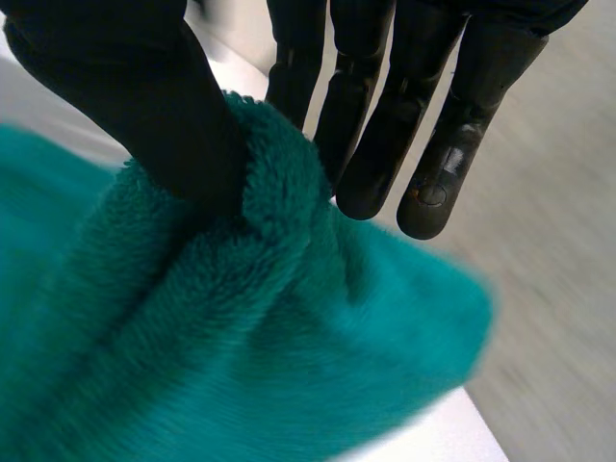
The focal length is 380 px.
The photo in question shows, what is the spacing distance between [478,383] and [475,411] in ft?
0.128

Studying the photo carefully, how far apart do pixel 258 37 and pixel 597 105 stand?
2.073 ft

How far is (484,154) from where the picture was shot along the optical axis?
1.969ft

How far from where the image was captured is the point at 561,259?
20.60 inches

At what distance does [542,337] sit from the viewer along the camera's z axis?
0.523 metres

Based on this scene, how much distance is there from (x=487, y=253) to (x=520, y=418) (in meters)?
0.234

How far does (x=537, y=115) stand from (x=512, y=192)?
0.393 ft

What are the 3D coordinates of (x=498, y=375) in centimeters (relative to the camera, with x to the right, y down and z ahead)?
(28.1, 21.6, 54.7)

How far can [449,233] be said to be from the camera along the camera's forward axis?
61.5 cm

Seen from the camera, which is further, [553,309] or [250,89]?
[250,89]

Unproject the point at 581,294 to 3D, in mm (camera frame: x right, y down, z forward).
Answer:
(373, 89, 505)

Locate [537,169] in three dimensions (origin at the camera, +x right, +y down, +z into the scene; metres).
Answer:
(0.344, -0.085, 0.555)

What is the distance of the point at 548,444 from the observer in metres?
0.503

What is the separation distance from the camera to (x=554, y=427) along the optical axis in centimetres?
50.1

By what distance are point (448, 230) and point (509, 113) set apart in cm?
20.5

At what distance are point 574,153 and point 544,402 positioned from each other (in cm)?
34.9

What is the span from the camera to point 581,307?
503 mm

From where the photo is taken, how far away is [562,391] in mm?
502

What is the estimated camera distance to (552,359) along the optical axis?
1.683 feet

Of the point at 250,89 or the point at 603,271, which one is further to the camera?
the point at 250,89
